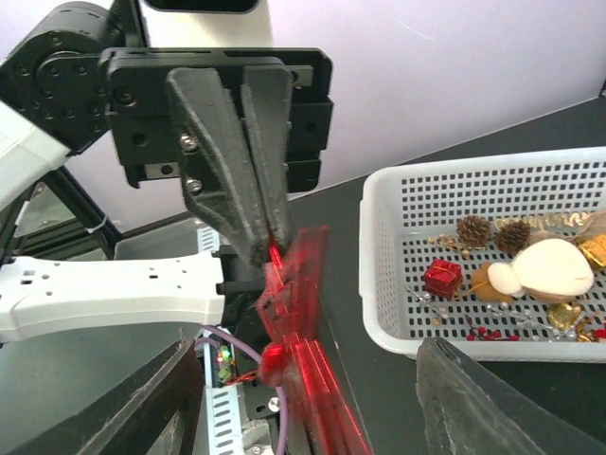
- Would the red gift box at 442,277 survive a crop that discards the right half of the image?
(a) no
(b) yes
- a
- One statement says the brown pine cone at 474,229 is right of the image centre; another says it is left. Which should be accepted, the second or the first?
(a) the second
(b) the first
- b
